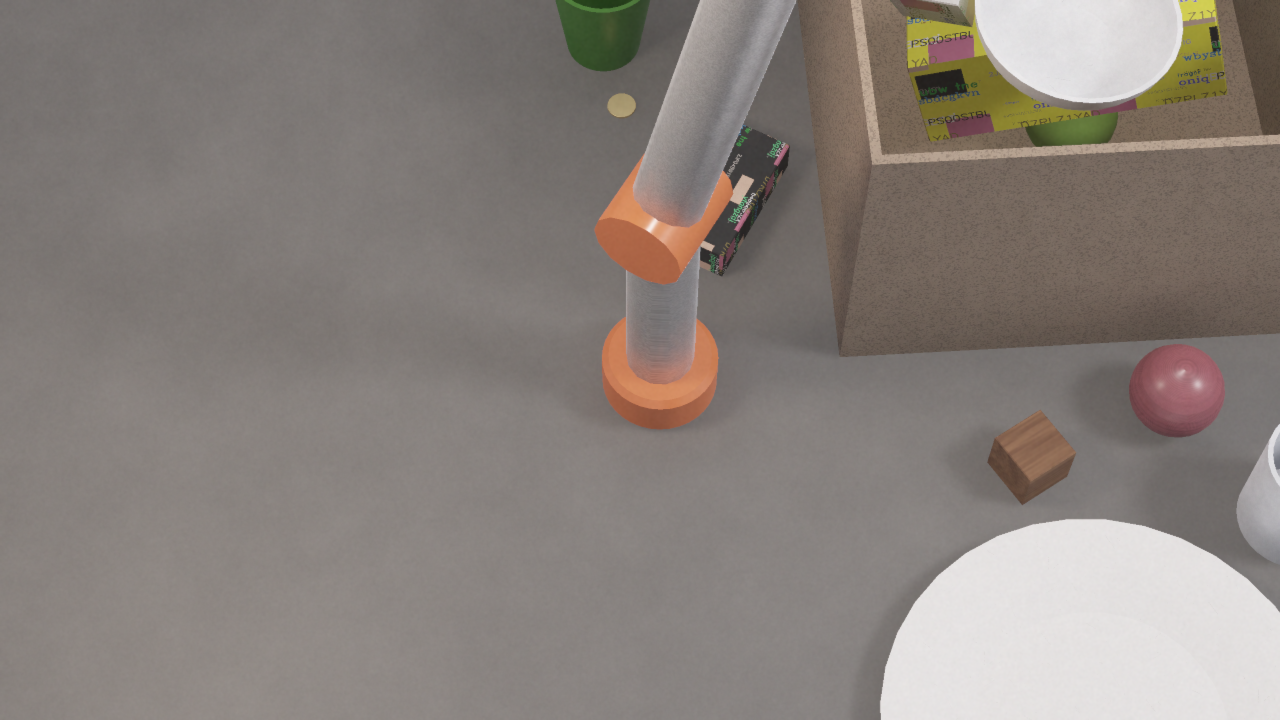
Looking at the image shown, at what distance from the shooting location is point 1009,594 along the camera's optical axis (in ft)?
4.510

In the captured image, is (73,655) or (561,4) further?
(561,4)

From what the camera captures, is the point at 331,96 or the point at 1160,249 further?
the point at 331,96

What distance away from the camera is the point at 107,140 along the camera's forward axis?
1.534 meters

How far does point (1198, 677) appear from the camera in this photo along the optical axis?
1358 millimetres

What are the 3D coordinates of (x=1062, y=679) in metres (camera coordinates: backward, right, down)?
(-1.357, 0.245, 0.185)

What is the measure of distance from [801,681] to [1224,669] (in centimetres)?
24.5

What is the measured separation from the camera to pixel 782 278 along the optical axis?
1487 mm

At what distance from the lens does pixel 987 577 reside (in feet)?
4.516

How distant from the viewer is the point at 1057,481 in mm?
1418

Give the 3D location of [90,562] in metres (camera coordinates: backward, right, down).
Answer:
(-1.393, -0.327, 0.120)

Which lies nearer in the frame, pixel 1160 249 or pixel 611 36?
pixel 1160 249

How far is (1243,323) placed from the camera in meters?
1.455

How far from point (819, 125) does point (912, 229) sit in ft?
0.630

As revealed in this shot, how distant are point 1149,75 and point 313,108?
1.785ft

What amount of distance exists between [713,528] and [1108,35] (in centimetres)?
37.7

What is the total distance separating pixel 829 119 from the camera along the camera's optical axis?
1447mm
